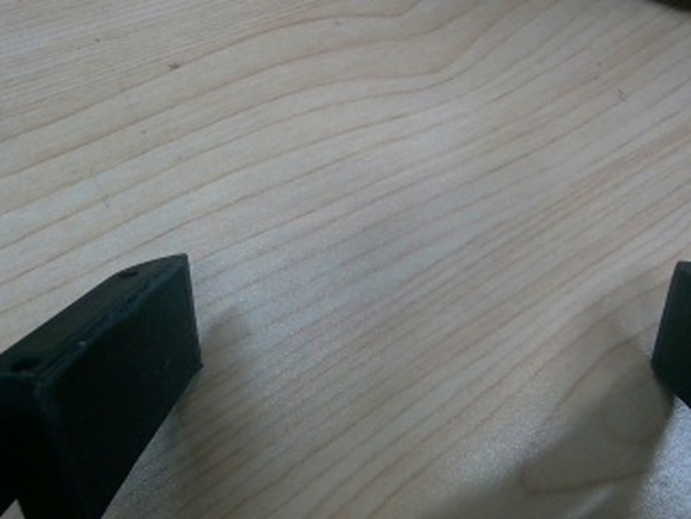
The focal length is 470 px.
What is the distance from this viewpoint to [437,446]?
0.289 ft

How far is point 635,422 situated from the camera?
8.7 cm

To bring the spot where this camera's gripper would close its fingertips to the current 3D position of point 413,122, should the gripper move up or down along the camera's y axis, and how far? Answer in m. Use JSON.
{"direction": "up", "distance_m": 0.043}

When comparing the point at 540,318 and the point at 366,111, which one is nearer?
the point at 540,318

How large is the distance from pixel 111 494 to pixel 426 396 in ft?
0.179

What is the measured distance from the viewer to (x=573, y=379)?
0.091 metres

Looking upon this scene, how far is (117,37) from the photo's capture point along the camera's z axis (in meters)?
0.140

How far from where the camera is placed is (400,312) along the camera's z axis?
100 millimetres

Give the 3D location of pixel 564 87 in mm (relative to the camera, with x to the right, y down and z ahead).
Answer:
(60, -47, 124)

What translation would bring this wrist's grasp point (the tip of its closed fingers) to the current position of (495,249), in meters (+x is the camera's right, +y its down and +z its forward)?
(0.016, -0.010, -0.008)

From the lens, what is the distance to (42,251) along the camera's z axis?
0.365 feet

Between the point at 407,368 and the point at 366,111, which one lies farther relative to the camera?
the point at 366,111

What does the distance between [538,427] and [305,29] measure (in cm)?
12.2

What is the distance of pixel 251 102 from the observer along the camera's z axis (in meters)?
0.127

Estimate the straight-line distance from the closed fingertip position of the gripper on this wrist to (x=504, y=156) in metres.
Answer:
0.040

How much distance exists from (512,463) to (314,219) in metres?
0.066

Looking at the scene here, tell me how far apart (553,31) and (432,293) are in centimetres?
9.1

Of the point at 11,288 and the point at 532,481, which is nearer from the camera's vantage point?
the point at 532,481

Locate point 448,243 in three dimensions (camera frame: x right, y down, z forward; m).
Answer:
(0.024, -0.004, 0.106)

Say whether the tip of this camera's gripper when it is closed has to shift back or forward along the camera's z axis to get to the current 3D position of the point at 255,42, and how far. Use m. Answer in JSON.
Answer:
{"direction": "forward", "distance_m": 0.024}

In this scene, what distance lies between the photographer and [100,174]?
12.0 centimetres

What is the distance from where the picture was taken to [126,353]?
0.068m

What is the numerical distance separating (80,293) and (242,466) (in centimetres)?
5.2

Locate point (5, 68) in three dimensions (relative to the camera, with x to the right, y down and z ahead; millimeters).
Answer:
(-94, -53, 137)

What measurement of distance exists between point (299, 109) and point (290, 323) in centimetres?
5.8
